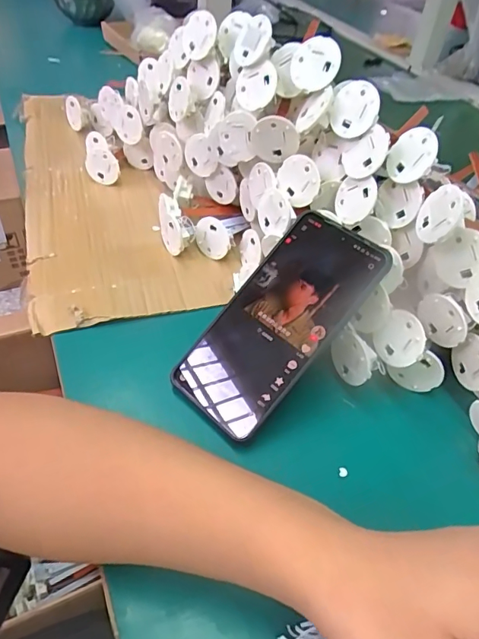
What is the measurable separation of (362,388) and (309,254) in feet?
0.344

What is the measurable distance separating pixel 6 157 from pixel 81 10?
483mm

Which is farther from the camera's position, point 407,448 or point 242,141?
point 242,141

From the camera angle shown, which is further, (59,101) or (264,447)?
(59,101)

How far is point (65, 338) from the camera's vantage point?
0.365 m

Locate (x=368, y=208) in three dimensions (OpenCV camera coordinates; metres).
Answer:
(0.094, -0.082, 0.341)

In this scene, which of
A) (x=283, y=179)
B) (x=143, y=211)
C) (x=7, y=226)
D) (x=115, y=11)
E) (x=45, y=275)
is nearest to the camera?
(x=283, y=179)

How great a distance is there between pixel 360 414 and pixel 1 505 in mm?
232

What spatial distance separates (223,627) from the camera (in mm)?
238

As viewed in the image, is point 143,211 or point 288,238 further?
point 143,211

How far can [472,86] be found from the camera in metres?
0.818

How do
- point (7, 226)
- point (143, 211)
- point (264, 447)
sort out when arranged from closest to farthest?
point (264, 447), point (143, 211), point (7, 226)

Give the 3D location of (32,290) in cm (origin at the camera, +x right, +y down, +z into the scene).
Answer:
(-17.4, -2.5, 39.1)

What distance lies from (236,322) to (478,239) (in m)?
0.168

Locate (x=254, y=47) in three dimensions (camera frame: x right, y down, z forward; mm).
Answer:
(12, -214, 367)

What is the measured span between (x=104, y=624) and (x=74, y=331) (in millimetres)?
292

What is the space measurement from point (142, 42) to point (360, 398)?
2.280 ft

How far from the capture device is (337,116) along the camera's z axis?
0.347 meters

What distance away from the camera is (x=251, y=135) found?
0.372m

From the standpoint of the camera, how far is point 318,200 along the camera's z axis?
0.368 metres

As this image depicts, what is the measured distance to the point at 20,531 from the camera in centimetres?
23.6

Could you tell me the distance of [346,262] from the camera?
32.1 centimetres

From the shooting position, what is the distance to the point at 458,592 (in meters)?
0.161
